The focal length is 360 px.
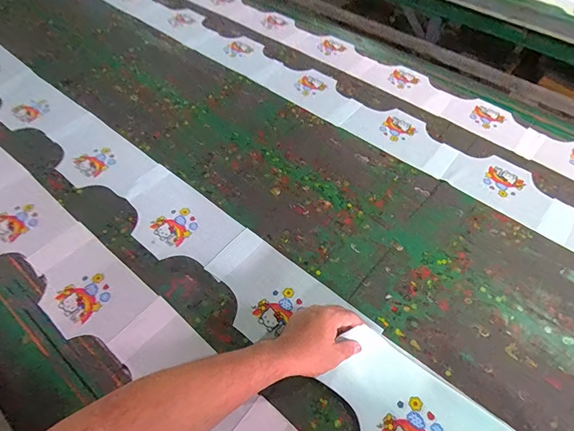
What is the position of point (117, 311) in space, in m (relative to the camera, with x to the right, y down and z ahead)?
(-0.278, 0.157, 0.598)

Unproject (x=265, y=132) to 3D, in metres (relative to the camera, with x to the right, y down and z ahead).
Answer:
(-0.051, -0.198, 0.861)

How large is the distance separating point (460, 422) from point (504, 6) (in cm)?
142.1

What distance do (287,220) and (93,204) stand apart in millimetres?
391

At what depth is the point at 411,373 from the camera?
54.3cm

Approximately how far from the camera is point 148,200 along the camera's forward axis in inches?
28.90

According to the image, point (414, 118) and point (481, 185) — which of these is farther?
point (414, 118)

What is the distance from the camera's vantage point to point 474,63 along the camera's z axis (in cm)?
101.3

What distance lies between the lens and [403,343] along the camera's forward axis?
0.58 m

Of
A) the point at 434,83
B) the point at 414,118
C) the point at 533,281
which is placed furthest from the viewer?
the point at 434,83

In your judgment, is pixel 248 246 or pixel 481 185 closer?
pixel 248 246

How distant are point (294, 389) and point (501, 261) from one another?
444mm

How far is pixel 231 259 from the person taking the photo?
65.9 cm

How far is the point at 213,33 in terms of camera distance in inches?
42.08

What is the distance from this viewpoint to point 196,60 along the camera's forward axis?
3.391 ft

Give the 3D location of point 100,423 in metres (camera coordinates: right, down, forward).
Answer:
(-0.179, 0.200, 0.351)

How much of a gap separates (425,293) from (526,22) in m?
1.25

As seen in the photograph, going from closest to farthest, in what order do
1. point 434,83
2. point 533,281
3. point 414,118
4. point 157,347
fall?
1. point 157,347
2. point 533,281
3. point 414,118
4. point 434,83

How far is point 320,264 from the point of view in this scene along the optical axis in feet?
2.17

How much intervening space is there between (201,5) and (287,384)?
1146 mm

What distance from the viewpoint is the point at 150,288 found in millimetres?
626
